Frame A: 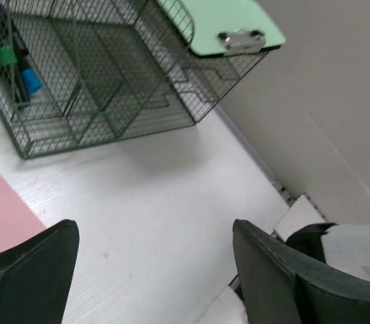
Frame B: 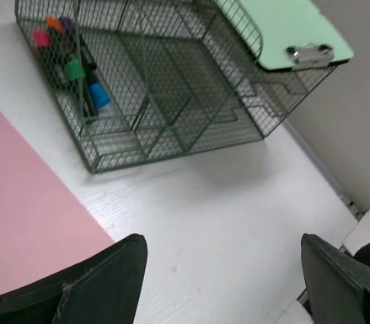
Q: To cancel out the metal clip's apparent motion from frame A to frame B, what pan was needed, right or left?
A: right
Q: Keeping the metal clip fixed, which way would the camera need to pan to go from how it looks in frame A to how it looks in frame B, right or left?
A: left
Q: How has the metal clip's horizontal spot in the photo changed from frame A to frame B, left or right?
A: right
